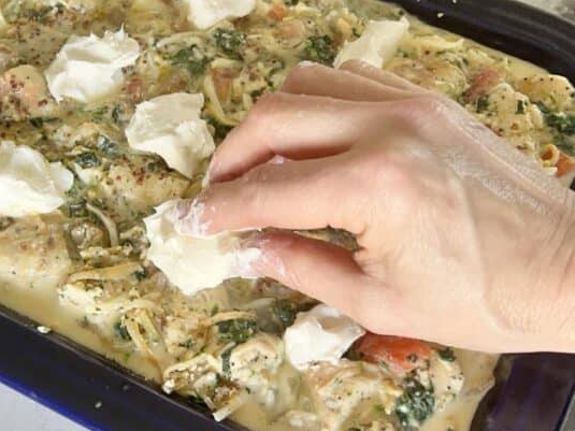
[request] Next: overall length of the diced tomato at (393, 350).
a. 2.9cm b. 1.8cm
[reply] a
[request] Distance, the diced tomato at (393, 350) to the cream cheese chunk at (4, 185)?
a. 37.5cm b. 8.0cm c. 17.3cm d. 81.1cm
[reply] c
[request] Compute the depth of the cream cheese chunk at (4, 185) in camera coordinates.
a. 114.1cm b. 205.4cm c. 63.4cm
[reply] c
